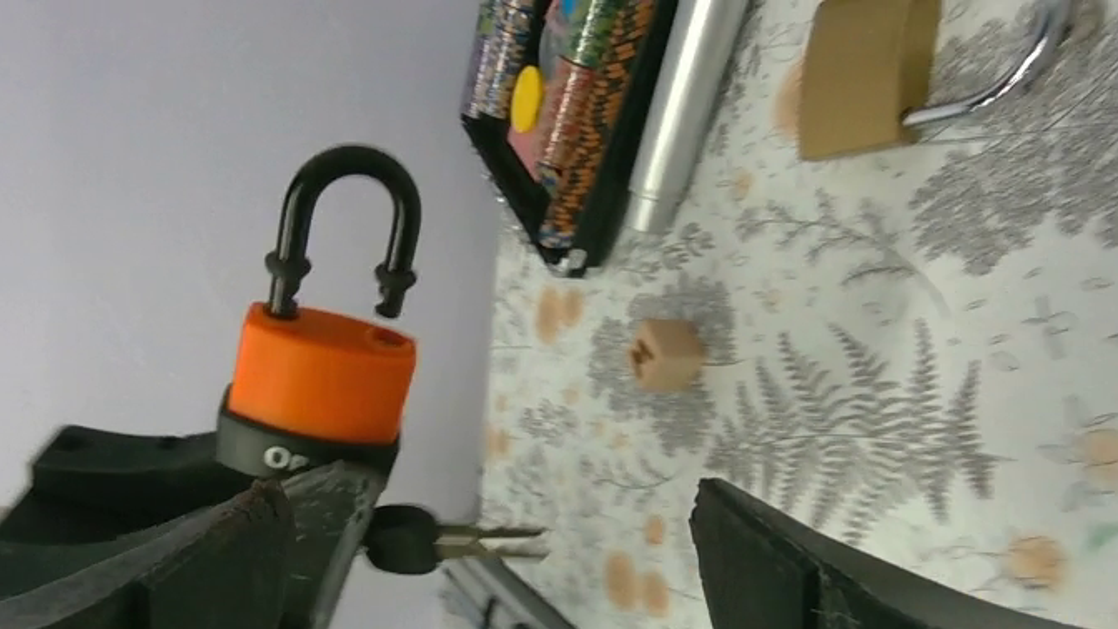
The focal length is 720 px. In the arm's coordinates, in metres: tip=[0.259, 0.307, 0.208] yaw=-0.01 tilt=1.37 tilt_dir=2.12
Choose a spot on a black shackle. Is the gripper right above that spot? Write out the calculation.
Black shackle: pixel (355, 158)
Where the gripper would land: (1101, 486)
Gap right in the image ~ -0.010 m
Gap up in the image ~ 0.073 m
Image right, in the arm's axes = (cos(yaw), sin(yaw)) = (cos(-0.01), sin(-0.01)) = (1.000, -0.010)
Image up, in the arm's axes = (-sin(yaw), cos(yaw)) = (0.010, 1.000)
Move = gap right * image right + gap up * image up = -0.010 * (1.000, -0.010) + 0.073 * (0.010, 1.000) = (-0.009, 0.073) m
Target = tip + move = (0.259, 0.307) + (-0.009, 0.073) = (0.250, 0.380) m
Distance to move = sqrt((-0.009)**2 + 0.073**2) = 0.074 m
Lined up (within 0.02 m)? 0.074 >= 0.02, so no
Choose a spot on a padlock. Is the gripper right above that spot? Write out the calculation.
Padlock: pixel (874, 37)
Where the gripper would land: (1101, 486)
Gap right in the image ~ -0.053 m
Gap up in the image ~ 0.175 m
Image right, in the arm's axes = (cos(yaw), sin(yaw)) = (cos(-0.01), sin(-0.01)) = (1.000, -0.010)
Image up, in the arm's axes = (-sin(yaw), cos(yaw)) = (0.010, 1.000)
Move = gap right * image right + gap up * image up = -0.053 * (1.000, -0.010) + 0.175 * (0.010, 1.000) = (-0.051, 0.176) m
Target = tip + move = (0.259, 0.307) + (-0.051, 0.176) = (0.208, 0.483) m
Distance to move = sqrt((-0.051)**2 + 0.176**2) = 0.183 m
Lined up (within 0.02 m)? 0.183 >= 0.02, so no
